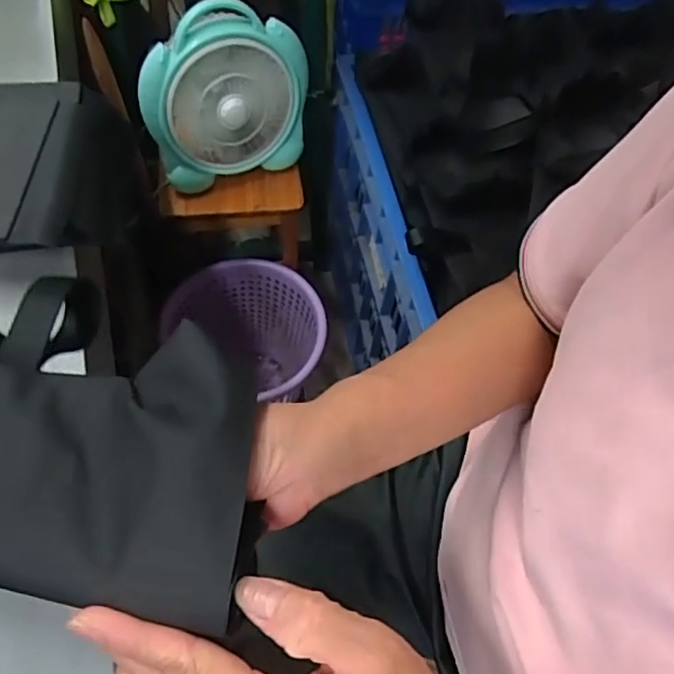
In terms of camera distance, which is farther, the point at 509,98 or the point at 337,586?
the point at 509,98

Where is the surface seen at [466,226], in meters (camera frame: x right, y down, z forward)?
(0.161, -0.139, 0.802)

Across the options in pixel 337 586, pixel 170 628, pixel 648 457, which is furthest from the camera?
pixel 337 586

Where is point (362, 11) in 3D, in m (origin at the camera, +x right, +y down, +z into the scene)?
(0.041, -0.603, 1.178)

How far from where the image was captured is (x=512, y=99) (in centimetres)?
87.2

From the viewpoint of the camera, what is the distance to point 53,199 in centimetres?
46.1

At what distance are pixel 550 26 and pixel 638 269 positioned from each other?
770 mm

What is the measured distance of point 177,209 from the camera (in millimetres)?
931

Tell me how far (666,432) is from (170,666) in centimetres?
20.6

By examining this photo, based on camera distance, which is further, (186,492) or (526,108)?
(526,108)

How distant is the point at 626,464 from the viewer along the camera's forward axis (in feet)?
0.851

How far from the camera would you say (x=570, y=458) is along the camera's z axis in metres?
0.294

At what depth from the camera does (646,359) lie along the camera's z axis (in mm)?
250

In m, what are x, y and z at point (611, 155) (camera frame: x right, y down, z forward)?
(0.146, -0.096, 0.348)

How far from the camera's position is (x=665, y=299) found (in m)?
0.240

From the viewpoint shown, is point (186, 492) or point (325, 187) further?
point (325, 187)

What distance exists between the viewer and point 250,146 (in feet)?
3.122

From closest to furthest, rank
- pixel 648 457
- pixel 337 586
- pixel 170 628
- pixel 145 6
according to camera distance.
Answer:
pixel 170 628
pixel 648 457
pixel 337 586
pixel 145 6

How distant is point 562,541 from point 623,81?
2.413 feet

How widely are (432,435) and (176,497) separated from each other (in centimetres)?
16.4

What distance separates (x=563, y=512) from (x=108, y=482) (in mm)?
213

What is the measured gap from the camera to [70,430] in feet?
0.875

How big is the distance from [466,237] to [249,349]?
0.574m
